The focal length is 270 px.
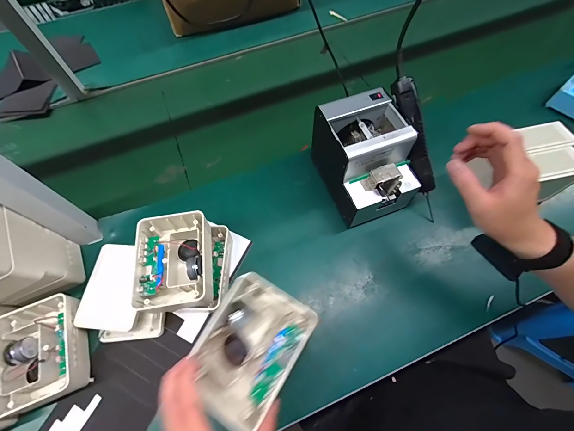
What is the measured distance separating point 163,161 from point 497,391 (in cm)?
76.9

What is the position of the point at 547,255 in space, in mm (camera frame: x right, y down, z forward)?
(303, 47, 317)

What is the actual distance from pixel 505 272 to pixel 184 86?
0.804 meters

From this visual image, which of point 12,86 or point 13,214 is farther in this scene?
point 12,86

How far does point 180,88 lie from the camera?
0.735m

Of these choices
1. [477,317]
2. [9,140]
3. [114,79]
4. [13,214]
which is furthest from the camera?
[114,79]

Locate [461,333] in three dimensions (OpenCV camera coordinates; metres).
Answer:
(0.288, 0.194, 0.450)

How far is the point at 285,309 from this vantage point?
335 mm

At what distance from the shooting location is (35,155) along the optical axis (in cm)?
65.4

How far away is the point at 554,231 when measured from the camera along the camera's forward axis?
1.017ft

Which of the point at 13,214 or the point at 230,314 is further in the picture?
the point at 13,214

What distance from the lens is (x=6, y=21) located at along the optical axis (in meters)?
0.546

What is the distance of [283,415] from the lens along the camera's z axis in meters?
0.384

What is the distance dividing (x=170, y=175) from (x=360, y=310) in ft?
1.566

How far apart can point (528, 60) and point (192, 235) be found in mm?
896

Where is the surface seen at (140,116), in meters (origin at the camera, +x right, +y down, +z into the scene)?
(-0.392, -0.265, 0.729)

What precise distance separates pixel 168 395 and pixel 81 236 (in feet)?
1.153

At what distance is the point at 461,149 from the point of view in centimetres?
33.3

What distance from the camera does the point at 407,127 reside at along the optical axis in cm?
43.4

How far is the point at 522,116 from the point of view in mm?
685

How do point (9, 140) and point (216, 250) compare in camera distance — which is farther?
point (9, 140)

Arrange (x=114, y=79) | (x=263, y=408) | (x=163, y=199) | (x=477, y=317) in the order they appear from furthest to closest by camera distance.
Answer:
(x=114, y=79), (x=163, y=199), (x=477, y=317), (x=263, y=408)

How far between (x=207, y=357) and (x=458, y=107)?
105.9 cm
